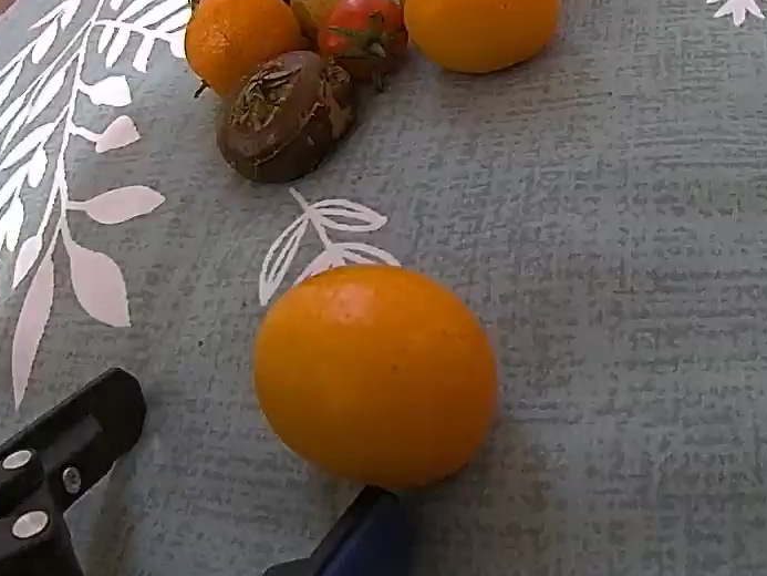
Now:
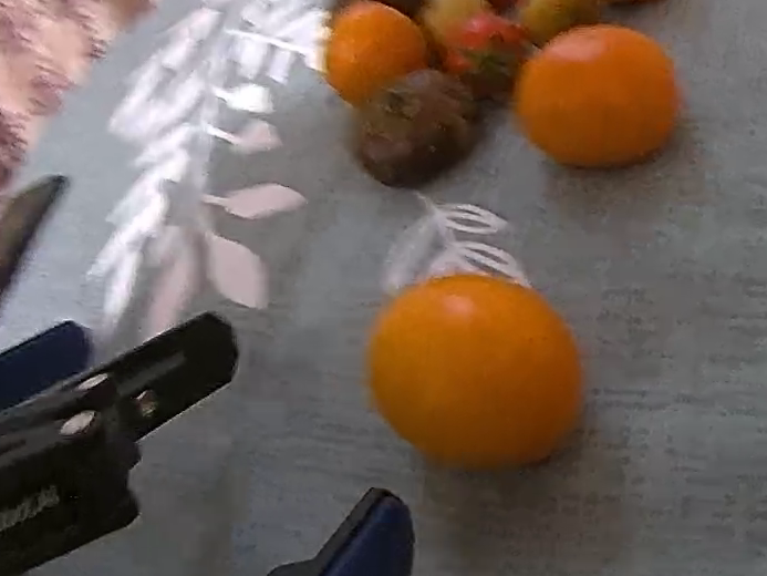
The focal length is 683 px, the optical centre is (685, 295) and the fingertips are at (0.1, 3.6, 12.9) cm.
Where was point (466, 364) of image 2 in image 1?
[372, 368]
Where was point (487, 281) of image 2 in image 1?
[387, 274]
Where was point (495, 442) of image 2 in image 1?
[409, 454]
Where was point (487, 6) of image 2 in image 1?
out of view
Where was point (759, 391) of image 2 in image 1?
[683, 398]
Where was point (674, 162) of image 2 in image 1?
[570, 146]
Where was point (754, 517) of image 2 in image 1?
[694, 540]
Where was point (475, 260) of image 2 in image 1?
[356, 261]
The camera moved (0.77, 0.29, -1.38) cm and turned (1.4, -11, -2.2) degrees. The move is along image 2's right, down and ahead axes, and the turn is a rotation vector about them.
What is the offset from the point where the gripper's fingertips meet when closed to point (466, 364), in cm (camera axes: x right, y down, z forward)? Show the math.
Match in image 1: (372, 368)
Lens distortion: too large to triangulate
Depth ~ 11.2 cm
Right of the camera = (x - centre x) * depth / focal length = (466 - 685) * 11.2 / 683 = -3.6 cm
Down from the camera = (y - centre y) * depth / focal length = (364 - 295) * 11.2 / 683 = 1.1 cm
Offset = (right, down, depth) - fingertips = (-3.6, 1.1, 11.2) - (0.1, 3.6, 12.9) = (-3.7, -2.5, -1.7) cm
Between the fingers? no
